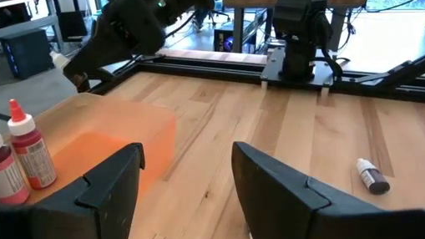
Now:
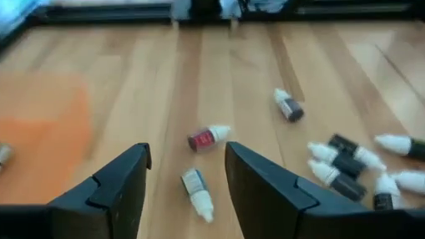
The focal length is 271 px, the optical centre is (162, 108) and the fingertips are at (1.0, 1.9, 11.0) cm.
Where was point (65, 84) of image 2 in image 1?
[158, 118]
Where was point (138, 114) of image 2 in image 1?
[214, 154]
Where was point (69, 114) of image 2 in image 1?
[156, 142]
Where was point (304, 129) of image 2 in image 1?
[387, 203]
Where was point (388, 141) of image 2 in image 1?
out of view
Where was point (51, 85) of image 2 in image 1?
[148, 114]
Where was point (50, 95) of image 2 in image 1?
[145, 122]
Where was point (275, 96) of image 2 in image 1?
[358, 165]
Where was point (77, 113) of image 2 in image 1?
[163, 141]
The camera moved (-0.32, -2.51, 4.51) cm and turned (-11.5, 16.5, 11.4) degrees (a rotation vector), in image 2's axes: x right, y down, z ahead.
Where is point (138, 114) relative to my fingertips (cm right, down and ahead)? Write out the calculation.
Match in image 1: (214, 154)
Lens distortion: small
Without the rotation = (214, 154) rotated by (11.5, -16.5, -11.4) degrees = (138, 96)
Disparity in y = 96 − 114 = -18 px
Pixels from centre = 96 − 108 = -12 px
Depth = (focal length × move down − pixels from centre × move ahead) / disparity = (271 × (-2.51) − (-12) × 4.51) / (-18) = (-680.21 − (-54.12)) / (-18) = -626.09 / (-18) = 34.8 cm
Right of the camera = (x − centre x) × depth / focal length = (138 − 162) × 34.8 / 271 = -3.1 cm
Down from the camera = (y − centre y) × depth / focal length = (114 − 108) × 34.8 / 271 = 0.8 cm
From the fingertips = (right, down, depth) − fingertips = (-3.1, 0.8, 34.8) − (1.0, 1.9, 11.0) = (-4.1, -1.1, 23.8) cm
Would closing now pinch that exact spot? no
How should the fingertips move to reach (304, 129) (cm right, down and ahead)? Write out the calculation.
Match in image 1: (387, 203)
Lens distortion: small, but the shift is too small to rely on once the turn is undone
Depth ≈ 29.8 cm
Right of the camera = (x − centre x) × depth / focal length = (304 − 162) × 29.8 / 271 = 15.6 cm
Down from the camera = (y − centre y) × depth / focal length = (129 − 108) × 29.8 / 271 = 2.3 cm
From the fingertips = (right, down, depth) − fingertips = (15.6, 2.3, 29.8) − (1.0, 1.9, 11.0) = (14.6, 0.4, 18.8) cm
Would closing now pinch that exact spot? no
